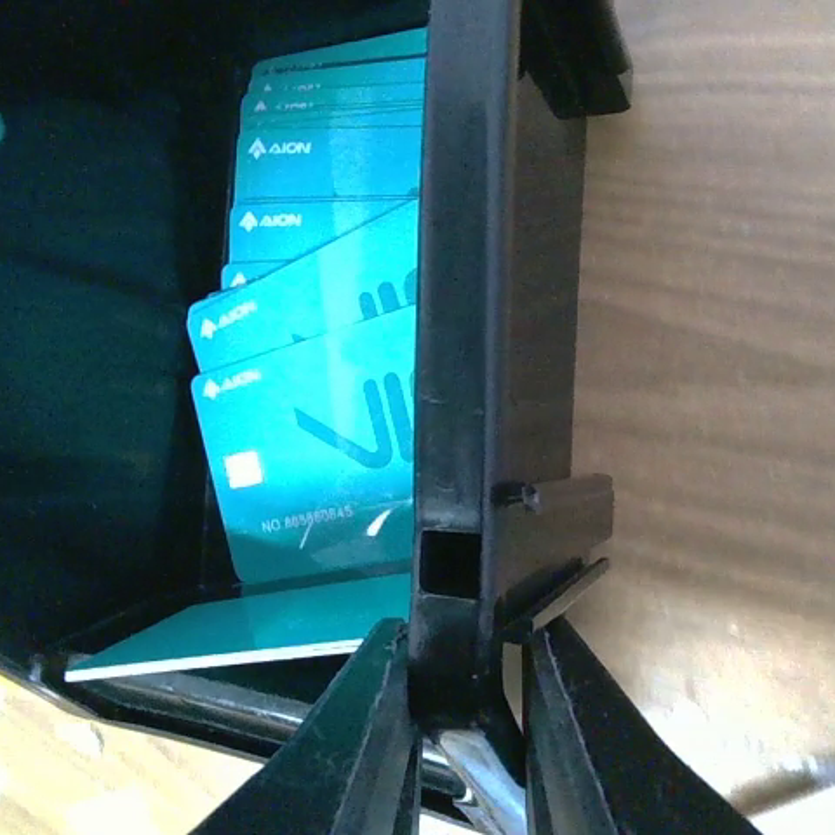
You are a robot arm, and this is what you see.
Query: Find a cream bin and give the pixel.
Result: can't see any cream bin
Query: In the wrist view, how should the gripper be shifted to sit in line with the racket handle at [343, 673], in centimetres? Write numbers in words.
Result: not in this picture
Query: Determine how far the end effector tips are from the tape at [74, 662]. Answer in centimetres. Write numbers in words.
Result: no tape in view
